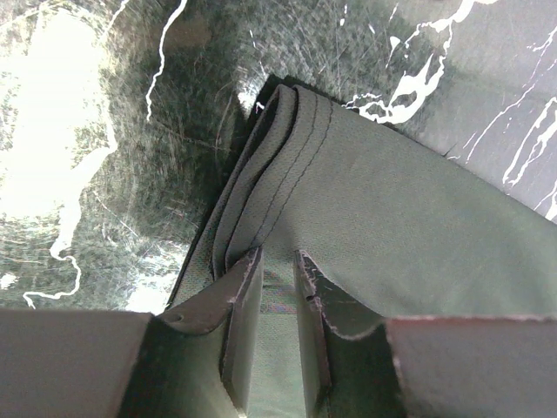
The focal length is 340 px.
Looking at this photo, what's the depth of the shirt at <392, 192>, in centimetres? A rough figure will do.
Roughly 16 centimetres.

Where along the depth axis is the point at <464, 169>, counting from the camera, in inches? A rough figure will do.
Roughly 6 inches.

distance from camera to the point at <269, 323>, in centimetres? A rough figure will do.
Estimated at 19 centimetres.

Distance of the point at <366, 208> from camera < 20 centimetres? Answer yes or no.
yes

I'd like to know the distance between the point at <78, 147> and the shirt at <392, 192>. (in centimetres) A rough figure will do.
Around 13 centimetres.

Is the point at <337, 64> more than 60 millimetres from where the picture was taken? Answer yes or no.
yes

